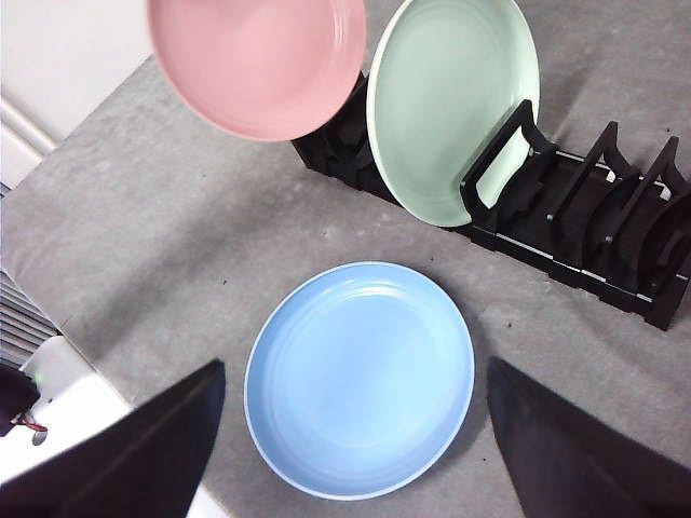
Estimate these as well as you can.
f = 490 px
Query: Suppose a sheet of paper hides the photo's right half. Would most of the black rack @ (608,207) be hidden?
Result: yes
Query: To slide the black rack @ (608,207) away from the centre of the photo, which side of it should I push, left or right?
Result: left
